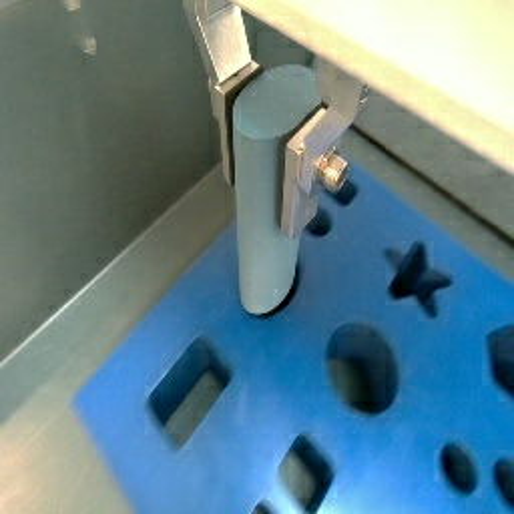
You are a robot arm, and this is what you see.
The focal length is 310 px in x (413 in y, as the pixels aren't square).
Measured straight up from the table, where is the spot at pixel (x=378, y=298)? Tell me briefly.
It's 5.0 cm up.

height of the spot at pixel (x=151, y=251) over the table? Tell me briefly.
It's 0.0 cm up.

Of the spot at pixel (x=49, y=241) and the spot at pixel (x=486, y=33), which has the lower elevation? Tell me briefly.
The spot at pixel (x=49, y=241) is lower.

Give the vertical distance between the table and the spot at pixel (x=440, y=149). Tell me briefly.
It's 2.5 cm up.

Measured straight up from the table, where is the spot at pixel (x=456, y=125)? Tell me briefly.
It's 18.4 cm up.

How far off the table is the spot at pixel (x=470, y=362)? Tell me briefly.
Its height is 5.0 cm.

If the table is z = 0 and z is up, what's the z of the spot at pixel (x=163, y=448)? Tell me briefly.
Its height is 5.0 cm.

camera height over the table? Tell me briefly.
It's 22.6 cm up.

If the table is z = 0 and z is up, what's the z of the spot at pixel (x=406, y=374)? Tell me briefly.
It's 5.0 cm up.

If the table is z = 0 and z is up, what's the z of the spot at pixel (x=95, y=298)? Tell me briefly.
Its height is 0.0 cm.

